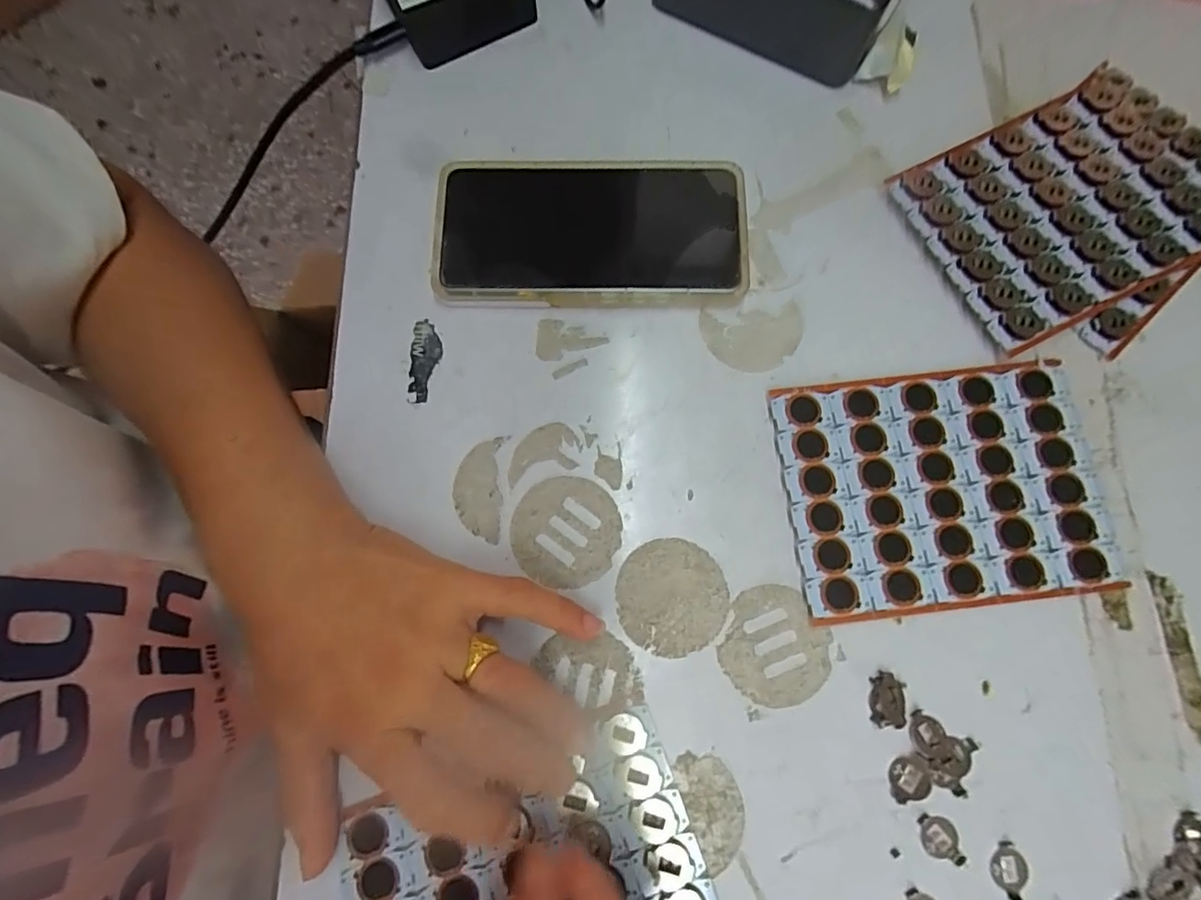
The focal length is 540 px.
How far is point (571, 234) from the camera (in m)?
0.29
